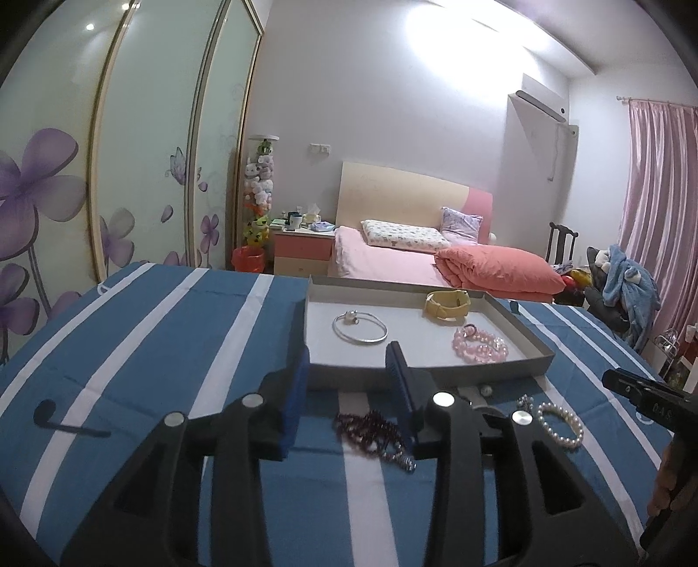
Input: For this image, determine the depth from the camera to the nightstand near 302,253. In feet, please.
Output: 6.6 feet
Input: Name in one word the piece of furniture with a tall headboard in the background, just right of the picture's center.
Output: Bed
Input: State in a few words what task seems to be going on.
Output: Sorting jewelry into a box
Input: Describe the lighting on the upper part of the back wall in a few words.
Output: Bright, overexposed glare
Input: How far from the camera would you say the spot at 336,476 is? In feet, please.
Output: 0.5 feet
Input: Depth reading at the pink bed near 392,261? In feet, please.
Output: 5.4 feet
